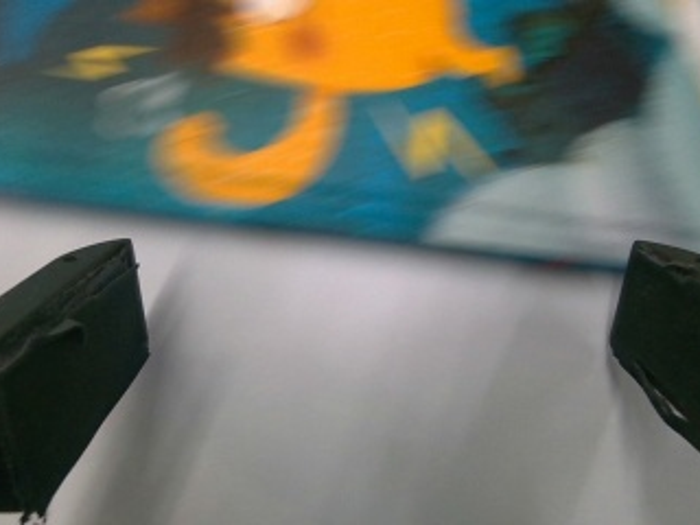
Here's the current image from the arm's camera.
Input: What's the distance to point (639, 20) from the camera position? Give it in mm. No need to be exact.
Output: Its depth is about 121 mm.
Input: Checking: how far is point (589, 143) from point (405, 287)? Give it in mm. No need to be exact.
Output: They're about 59 mm apart.
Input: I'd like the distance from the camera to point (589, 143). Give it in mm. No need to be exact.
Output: About 115 mm.
